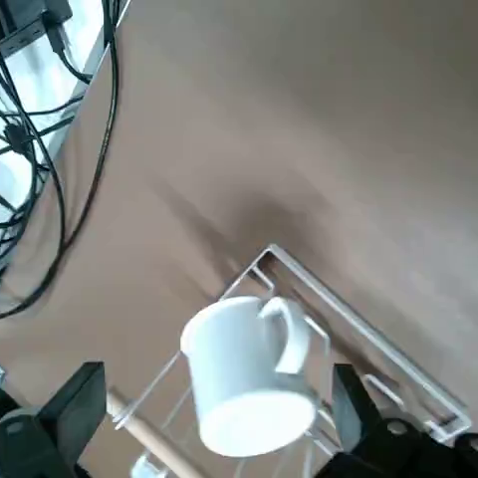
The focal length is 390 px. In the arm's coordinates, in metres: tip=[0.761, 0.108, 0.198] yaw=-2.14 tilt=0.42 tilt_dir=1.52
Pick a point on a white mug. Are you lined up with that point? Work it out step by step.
White mug: pixel (254, 398)
Where the gripper would land: (316, 236)
Offset right in the picture ≈ 0.004 m
Offset up in the picture ≈ -0.036 m
Picture right, in the arm's axes = (cos(yaw), sin(yaw)) = (cos(-2.14), sin(-2.14)) = (-0.539, -0.842)
Picture up, in the arm's axes = (-sin(yaw), cos(yaw)) = (0.842, -0.539)
Move = offset right × picture right + offset up × picture up = 0.004 × (-0.539, -0.842) + (-0.036) × (0.842, -0.539) = (-0.032, 0.016) m
Target = tip + move = (0.761, 0.108) + (-0.032, 0.016) = (0.729, 0.124) m
Length of the move = √((-0.032)² + 0.016²) = 0.036 m
Lined up (within 0.02 m)? 0.036 ≥ 0.02, so no
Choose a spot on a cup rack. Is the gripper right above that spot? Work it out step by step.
Cup rack: pixel (176, 462)
Where the gripper would land: (316, 236)
Offset right in the picture ≈ -0.040 m
Offset up in the picture ≈ -0.087 m
Picture right, in the arm's axes = (cos(yaw), sin(yaw)) = (cos(-2.14), sin(-2.14)) = (-0.539, -0.842)
Picture up, in the arm's axes = (-sin(yaw), cos(yaw)) = (0.842, -0.539)
Move = offset right × picture right + offset up × picture up = -0.040 × (-0.539, -0.842) + (-0.087) × (0.842, -0.539) = (-0.052, 0.081) m
Target = tip + move = (0.761, 0.108) + (-0.052, 0.081) = (0.709, 0.189) m
Length of the move = √((-0.052)² + 0.081²) = 0.096 m
Lined up (within 0.02 m)? 0.096 ≥ 0.02, so no
